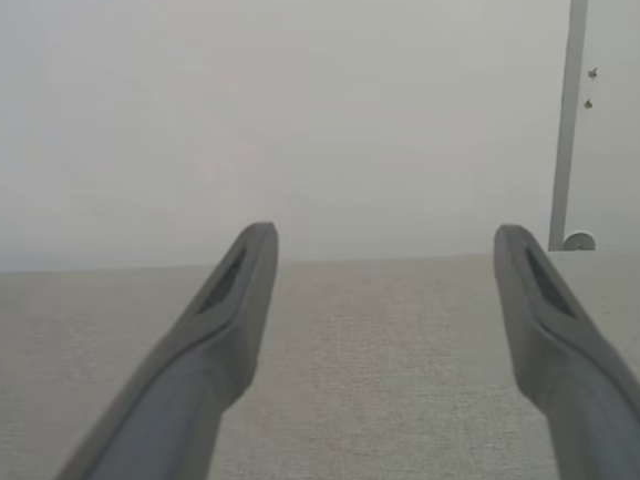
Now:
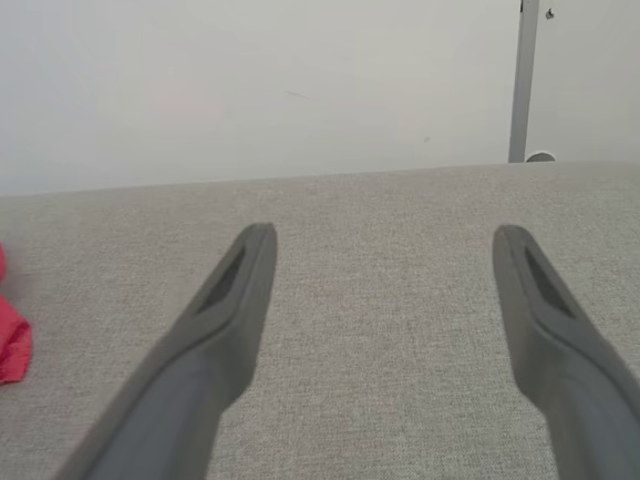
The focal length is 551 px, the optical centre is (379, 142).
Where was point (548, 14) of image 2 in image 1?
[587, 104]
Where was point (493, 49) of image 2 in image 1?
[535, 138]
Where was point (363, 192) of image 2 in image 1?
[416, 283]
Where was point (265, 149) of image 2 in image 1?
[316, 226]
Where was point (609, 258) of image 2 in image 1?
out of view
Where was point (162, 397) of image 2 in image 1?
on the gripper
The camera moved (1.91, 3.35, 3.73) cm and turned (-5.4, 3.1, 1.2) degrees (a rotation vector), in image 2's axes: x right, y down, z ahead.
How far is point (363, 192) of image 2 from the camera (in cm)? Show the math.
Same point in image 1: (416, 283)
Lens distortion: small
With the camera's turn undone = (416, 283) rotated by (5.4, -3.1, -1.2) degrees = (388, 228)
Shift in y = 228 - 192 = 36 px
Pixels from centre = 228 - 142 = 86 px
Depth = (focal length * move down - pixels from centre * move ahead) / shift = (551 * 3.35 - 86 * 3.73) / 36 = (1845.85 - 320.78) / 36 = 1525.07 / 36 = 42.4 cm
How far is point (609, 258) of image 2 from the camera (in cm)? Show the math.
Same point in image 1: out of view, so can't triangulate
Depth: about 33.8 cm
